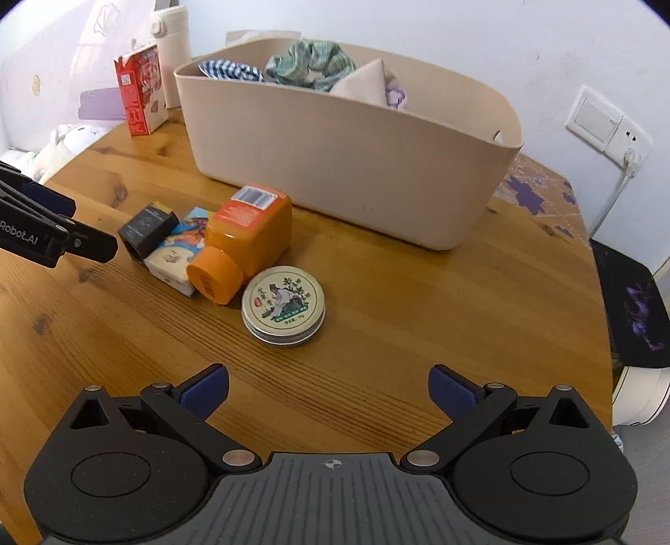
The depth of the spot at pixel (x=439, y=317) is 21.9 centimeters.
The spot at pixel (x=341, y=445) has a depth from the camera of 16.3 centimeters.
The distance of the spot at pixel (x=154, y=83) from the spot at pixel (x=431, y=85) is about 36.1 centimeters.
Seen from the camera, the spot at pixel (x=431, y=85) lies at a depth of 28.3 centimeters.
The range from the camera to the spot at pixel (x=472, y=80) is 26.0 centimeters.
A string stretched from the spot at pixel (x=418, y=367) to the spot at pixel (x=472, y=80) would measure 30.6 centimeters.
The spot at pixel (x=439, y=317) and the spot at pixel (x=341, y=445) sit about 11.6 centimeters from each other.
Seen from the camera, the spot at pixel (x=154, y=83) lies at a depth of 30.3 centimeters.
